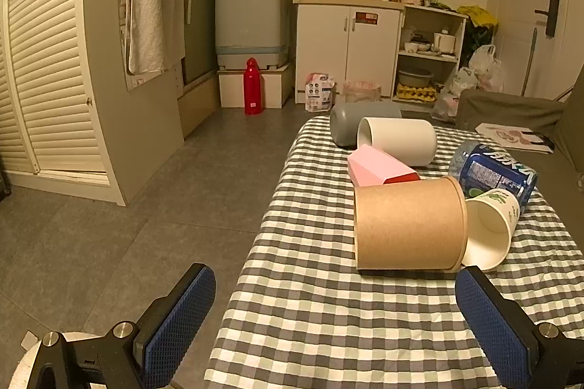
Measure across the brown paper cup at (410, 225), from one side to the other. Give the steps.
Actual span: about 7.1 cm
Edges: (410, 181), (410, 269)
Span in pixels = 269 - 181 = 88 px
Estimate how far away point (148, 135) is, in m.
1.17
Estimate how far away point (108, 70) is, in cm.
82.2
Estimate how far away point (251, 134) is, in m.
1.66
